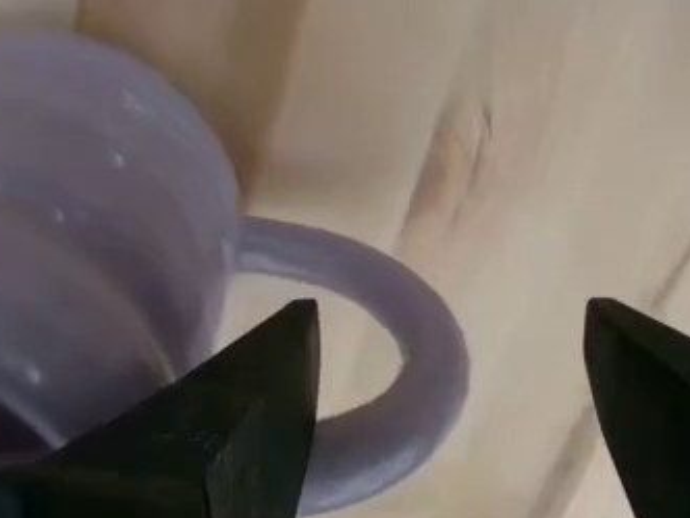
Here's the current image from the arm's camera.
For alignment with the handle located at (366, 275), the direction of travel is left.
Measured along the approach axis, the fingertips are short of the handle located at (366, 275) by 0.050 m.
